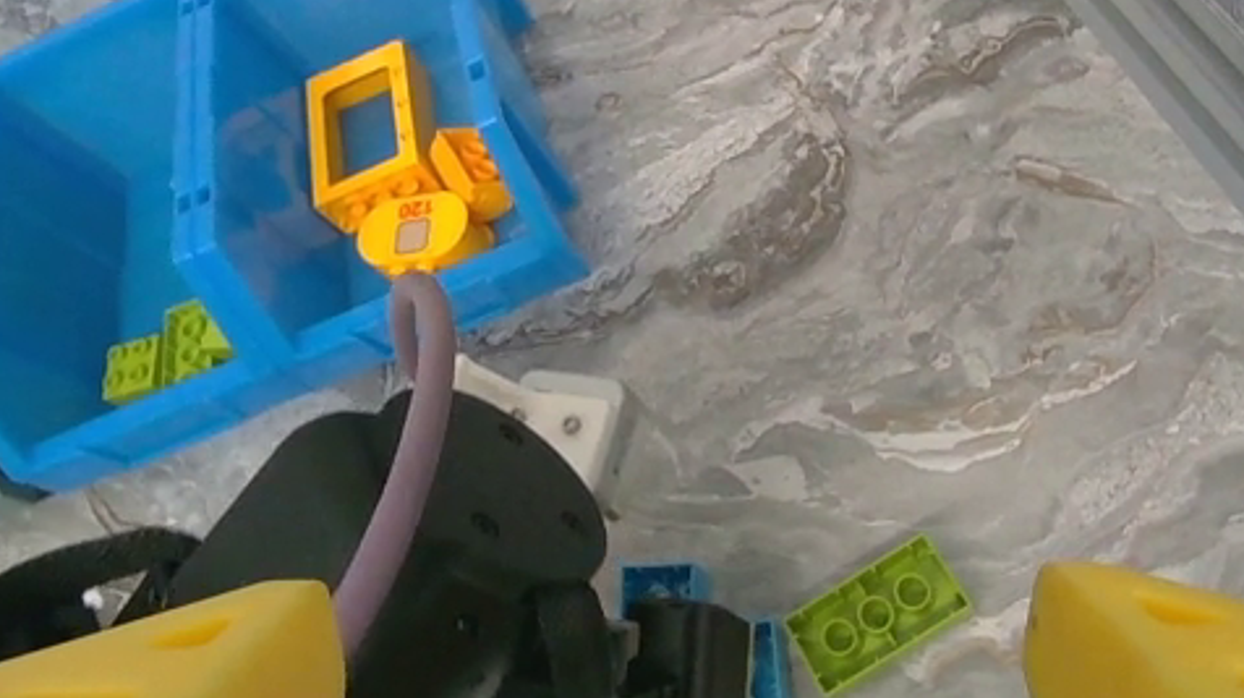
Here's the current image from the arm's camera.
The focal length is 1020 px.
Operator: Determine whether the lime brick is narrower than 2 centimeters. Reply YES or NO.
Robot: NO
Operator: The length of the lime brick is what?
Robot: It's about 6.3 centimeters long.
